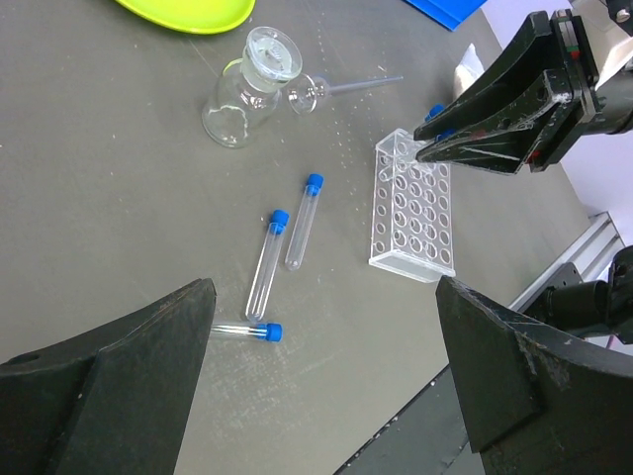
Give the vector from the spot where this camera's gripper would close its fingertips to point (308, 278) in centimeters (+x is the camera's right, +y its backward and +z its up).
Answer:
(-1.2, -16.2, -1.3)

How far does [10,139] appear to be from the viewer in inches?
9.00

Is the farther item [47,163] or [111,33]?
[111,33]

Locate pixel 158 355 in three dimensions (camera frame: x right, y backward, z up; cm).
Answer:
(-4.3, -10.1, -3.1)

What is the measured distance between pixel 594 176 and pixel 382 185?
19.28 inches

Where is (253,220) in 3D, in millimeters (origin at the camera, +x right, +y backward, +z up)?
(-53, -300, 14)

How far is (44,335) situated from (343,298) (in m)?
0.21

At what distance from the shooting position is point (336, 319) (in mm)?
315

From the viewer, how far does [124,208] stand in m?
0.25

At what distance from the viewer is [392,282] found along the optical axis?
14.07 inches

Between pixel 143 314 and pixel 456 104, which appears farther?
pixel 456 104

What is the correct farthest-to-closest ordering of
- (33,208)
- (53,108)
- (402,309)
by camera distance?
1. (402,309)
2. (53,108)
3. (33,208)

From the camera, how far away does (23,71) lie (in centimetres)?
24.3

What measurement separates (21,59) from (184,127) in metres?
0.10

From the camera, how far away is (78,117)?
253 mm

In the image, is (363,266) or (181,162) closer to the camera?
(181,162)

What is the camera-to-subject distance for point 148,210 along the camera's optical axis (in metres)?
0.26

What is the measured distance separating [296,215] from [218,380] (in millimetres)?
141

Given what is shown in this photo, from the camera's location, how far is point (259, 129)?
1.076 feet

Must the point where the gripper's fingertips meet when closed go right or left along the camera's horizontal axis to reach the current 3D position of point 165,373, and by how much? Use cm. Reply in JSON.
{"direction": "left", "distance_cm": 4.4}

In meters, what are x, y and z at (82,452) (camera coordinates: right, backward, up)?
(-0.045, -0.073, -0.041)

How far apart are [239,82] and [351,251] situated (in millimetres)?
166

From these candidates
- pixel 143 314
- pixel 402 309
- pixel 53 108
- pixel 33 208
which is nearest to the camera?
pixel 143 314

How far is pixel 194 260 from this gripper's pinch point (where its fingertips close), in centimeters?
14.7

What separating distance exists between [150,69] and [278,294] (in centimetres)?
19.6

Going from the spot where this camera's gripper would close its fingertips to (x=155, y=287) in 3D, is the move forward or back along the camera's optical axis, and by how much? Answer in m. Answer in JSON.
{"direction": "forward", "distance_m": 0.099}

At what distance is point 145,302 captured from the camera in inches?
9.54
